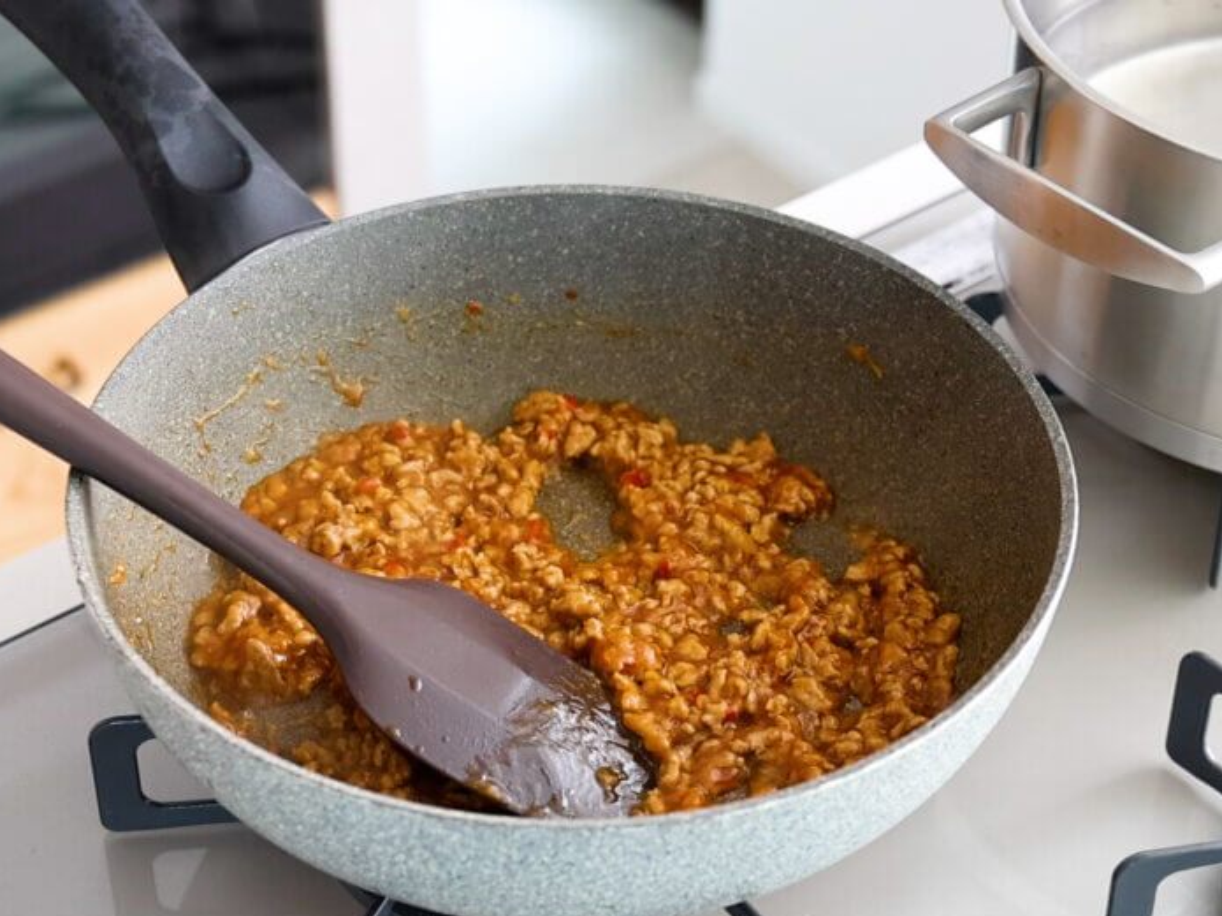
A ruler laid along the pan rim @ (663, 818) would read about 24.0cm.
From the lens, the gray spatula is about 73.4cm away.
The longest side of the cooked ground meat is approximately 21.0cm.
